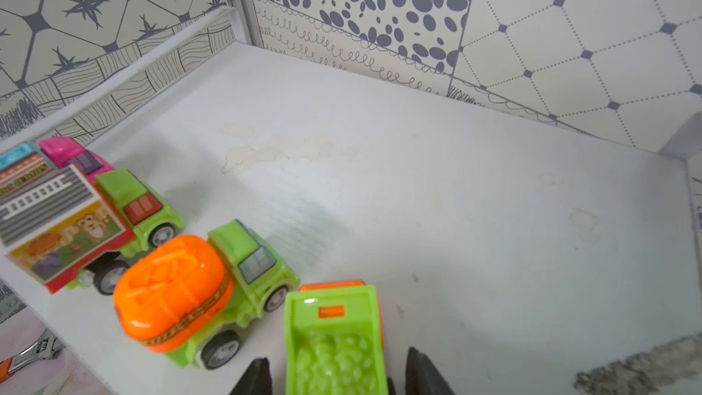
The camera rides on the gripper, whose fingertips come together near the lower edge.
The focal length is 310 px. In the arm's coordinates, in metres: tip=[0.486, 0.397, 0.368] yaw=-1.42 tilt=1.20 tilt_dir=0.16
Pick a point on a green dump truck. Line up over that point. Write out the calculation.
Green dump truck: at (335, 380)
Spot straight below the gripper: (337, 372)
Error right in the image ≈ 0.000 m
Error up in the image ≈ -0.006 m
Image right, in the arm's axes = (cos(yaw), sin(yaw)) = (cos(-1.42), sin(-1.42)) = (0.150, -0.989)
Image up, in the arm's axes = (-sin(yaw), cos(yaw)) = (0.989, 0.150)
Move = error right · image right + error up · image up = 0.000 · (0.150, -0.989) + (-0.006) · (0.989, 0.150) = (-0.006, -0.001) m
Target = tip + move = (0.486, 0.397) + (-0.006, -0.001) = (0.480, 0.396) m
Distance to move = √((-0.006)² + (-0.001)²) = 0.006 m
Lined up before moving (within 0.02 m)? 0.006 < 0.02, so yes
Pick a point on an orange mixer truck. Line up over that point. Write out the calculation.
Orange mixer truck: at (186, 290)
Spot straight below the gripper: (337, 372)
Error right in the image ≈ -0.041 m
Error up in the image ≈ 0.013 m
Image right, in the arm's axes = (cos(yaw), sin(yaw)) = (cos(-1.42), sin(-1.42)) = (0.150, -0.989)
Image up, in the arm's axes = (-sin(yaw), cos(yaw)) = (0.989, 0.150)
Move = error right · image right + error up · image up = -0.041 · (0.150, -0.989) + 0.013 · (0.989, 0.150) = (0.007, 0.042) m
Target = tip + move = (0.486, 0.397) + (0.007, 0.042) = (0.493, 0.439) m
Distance to move = √(0.007² + 0.042²) = 0.043 m
Lined up before moving (within 0.02 m)? 0.043 ≥ 0.02, so no
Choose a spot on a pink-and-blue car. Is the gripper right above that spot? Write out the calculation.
Pink-and-blue car: at (19, 161)
Spot straight below the gripper: (337, 372)
Error right in the image ≈ -0.129 m
Error up in the image ≈ 0.067 m
Image right, in the arm's axes = (cos(yaw), sin(yaw)) = (cos(-1.42), sin(-1.42)) = (0.150, -0.989)
Image up, in the arm's axes = (-sin(yaw), cos(yaw)) = (0.989, 0.150)
Move = error right · image right + error up · image up = -0.129 · (0.150, -0.989) + 0.067 · (0.989, 0.150) = (0.047, 0.138) m
Target = tip + move = (0.486, 0.397) + (0.047, 0.138) = (0.533, 0.535) m
Distance to move = √(0.047² + 0.138²) = 0.146 m
Lined up (within 0.02 m)? 0.146 ≥ 0.02, so no
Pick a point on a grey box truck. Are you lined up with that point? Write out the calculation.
Grey box truck: at (56, 222)
Spot straight below the gripper: (337, 372)
Error right in the image ≈ -0.090 m
Error up in the image ≈ 0.034 m
Image right, in the arm's axes = (cos(yaw), sin(yaw)) = (cos(-1.42), sin(-1.42)) = (0.150, -0.989)
Image up, in the arm's axes = (-sin(yaw), cos(yaw)) = (0.989, 0.150)
Move = error right · image right + error up · image up = -0.090 · (0.150, -0.989) + 0.034 · (0.989, 0.150) = (0.020, 0.094) m
Target = tip + move = (0.486, 0.397) + (0.020, 0.094) = (0.506, 0.491) m
Distance to move = √(0.020² + 0.094²) = 0.096 m
Lined up (within 0.02 m)? 0.096 ≥ 0.02, so no
